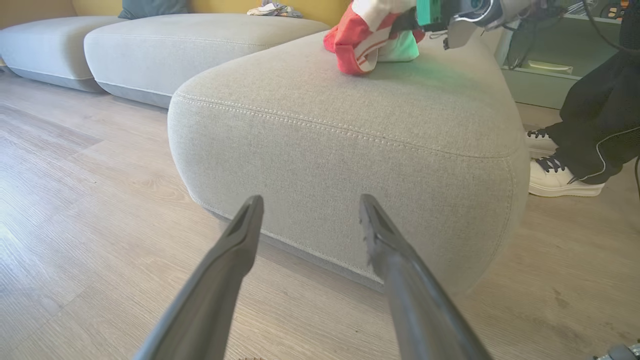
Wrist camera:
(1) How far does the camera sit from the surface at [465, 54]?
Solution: 47.8 centimetres
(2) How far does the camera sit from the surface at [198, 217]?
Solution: 62.6 centimetres
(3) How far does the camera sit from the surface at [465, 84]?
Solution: 33.8 centimetres
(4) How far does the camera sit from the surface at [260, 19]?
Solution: 95.7 centimetres
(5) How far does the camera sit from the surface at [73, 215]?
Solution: 63.3 centimetres
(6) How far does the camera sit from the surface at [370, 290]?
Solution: 47.5 centimetres
